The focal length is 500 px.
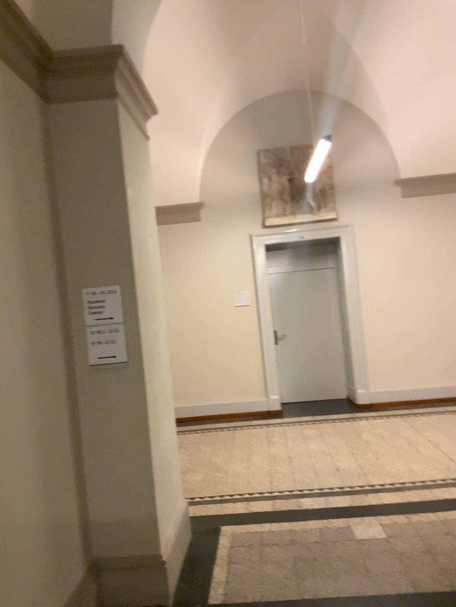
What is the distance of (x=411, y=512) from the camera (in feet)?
11.5

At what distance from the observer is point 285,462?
4.64 meters

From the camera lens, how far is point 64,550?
2.43 meters

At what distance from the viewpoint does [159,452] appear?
2.96 m

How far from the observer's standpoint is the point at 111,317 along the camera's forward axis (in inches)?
108

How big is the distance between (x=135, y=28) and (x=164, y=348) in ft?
6.24

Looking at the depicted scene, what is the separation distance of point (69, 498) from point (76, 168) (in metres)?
1.73

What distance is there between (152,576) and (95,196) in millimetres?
2075

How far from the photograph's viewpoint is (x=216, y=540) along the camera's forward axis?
3.34 m

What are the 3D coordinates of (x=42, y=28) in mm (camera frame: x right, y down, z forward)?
(-938, -1369, 2562)

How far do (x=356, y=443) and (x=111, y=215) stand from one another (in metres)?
3.47

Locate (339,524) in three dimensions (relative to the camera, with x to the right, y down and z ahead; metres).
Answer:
(0.77, 1.55, 3.43)

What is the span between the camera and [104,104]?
9.16ft

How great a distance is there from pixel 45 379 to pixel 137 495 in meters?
0.89

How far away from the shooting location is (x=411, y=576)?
273 centimetres

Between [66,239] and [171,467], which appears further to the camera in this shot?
[171,467]

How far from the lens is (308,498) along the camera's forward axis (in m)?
3.89

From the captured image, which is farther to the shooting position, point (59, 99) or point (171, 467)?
point (171, 467)

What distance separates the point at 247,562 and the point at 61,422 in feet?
4.70

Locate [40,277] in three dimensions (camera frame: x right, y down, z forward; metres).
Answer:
(-0.90, -0.09, 2.44)

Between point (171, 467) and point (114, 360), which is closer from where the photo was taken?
point (114, 360)
